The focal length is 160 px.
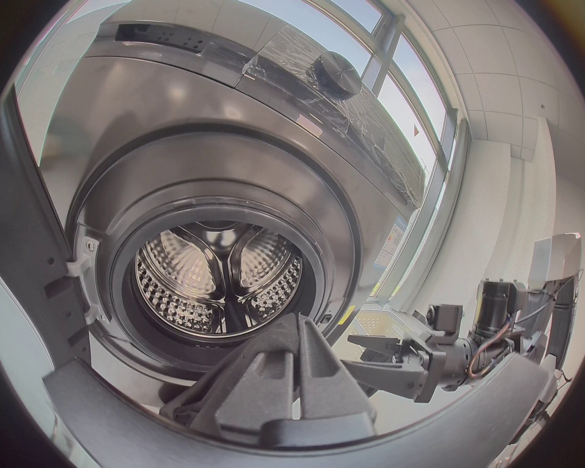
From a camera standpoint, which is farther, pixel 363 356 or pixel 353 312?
pixel 363 356

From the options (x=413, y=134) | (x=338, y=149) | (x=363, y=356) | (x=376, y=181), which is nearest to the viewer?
(x=338, y=149)

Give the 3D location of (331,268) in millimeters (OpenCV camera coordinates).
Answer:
(63, 56, 246)

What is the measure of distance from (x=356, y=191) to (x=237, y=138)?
0.155m

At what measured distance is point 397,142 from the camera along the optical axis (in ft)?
0.658

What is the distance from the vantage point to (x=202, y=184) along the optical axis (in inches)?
5.24

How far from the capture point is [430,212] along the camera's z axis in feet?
5.085

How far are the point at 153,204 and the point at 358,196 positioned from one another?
0.237 metres

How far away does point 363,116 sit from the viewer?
15.7 centimetres

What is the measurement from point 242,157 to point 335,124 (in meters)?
0.105

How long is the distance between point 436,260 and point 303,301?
218.0 centimetres

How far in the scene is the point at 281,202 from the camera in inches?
6.80

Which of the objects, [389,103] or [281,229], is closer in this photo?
[281,229]

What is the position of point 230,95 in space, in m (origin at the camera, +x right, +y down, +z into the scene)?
(-0.054, -0.121, 0.104)

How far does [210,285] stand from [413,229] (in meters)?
1.986

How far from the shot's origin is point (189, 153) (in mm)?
116

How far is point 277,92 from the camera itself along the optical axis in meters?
0.117

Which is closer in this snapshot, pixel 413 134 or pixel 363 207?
pixel 363 207

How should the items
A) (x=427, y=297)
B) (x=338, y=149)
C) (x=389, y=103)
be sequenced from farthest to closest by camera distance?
1. (x=427, y=297)
2. (x=389, y=103)
3. (x=338, y=149)

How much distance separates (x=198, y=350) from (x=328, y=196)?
1.190 ft

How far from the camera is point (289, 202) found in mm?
177

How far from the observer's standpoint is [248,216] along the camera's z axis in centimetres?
15.8

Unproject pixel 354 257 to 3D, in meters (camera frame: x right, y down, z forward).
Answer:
(0.102, 0.040, 0.252)
